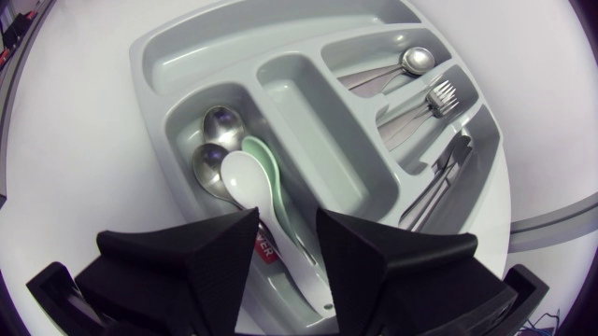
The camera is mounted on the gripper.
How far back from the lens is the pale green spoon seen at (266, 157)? 134 millimetres or so.
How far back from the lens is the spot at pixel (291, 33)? 206 millimetres or so.
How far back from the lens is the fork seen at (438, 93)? 220 millimetres or so.
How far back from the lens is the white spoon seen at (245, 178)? 130 millimetres or so.
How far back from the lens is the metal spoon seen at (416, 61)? 228 millimetres or so.
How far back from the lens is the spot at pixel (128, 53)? 153 millimetres or so.
